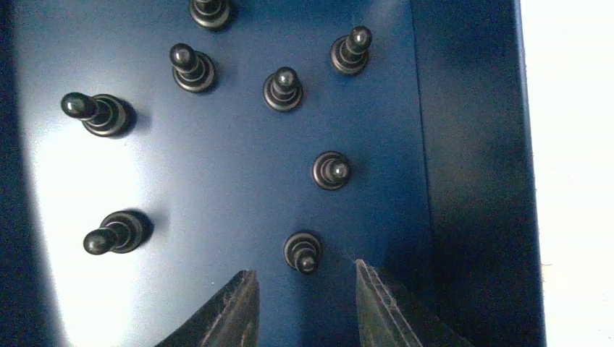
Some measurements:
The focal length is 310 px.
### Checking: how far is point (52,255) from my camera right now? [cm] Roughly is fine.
11 cm.

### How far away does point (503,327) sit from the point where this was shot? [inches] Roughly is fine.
4 in.

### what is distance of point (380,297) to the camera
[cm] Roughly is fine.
8 cm.

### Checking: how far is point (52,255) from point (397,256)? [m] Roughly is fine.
0.13 m.

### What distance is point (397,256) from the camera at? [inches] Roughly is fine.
5 in.

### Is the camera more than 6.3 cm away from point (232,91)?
Yep.

